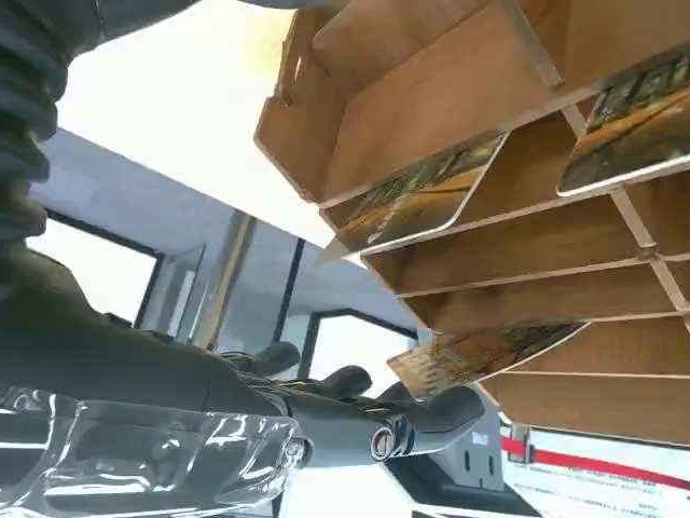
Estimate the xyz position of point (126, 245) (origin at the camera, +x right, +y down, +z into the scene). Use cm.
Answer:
(-137.8, -8.5, 298.1)

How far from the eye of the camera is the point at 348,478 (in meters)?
3.306

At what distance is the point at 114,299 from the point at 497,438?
2470 millimetres

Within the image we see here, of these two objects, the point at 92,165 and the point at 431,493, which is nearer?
the point at 431,493

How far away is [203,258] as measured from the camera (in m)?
2.913

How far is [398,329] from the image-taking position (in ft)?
12.305

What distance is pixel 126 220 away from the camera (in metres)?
2.678

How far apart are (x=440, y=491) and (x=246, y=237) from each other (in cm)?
76.3

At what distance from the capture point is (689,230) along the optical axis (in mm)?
117

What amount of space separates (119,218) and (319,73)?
108.89 inches

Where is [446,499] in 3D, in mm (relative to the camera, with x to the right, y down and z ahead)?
(245, 577, 1103)

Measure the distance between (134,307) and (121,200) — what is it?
2.783ft

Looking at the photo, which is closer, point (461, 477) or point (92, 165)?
point (461, 477)

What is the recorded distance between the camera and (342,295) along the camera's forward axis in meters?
3.219

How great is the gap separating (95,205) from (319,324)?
186.6 centimetres

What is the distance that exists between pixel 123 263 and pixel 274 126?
3.096 metres

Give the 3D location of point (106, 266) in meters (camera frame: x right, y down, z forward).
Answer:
(-1.463, 0.043, 2.892)

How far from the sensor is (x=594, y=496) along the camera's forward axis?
638.4 centimetres

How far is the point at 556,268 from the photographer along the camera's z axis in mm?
143

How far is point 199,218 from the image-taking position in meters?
2.458
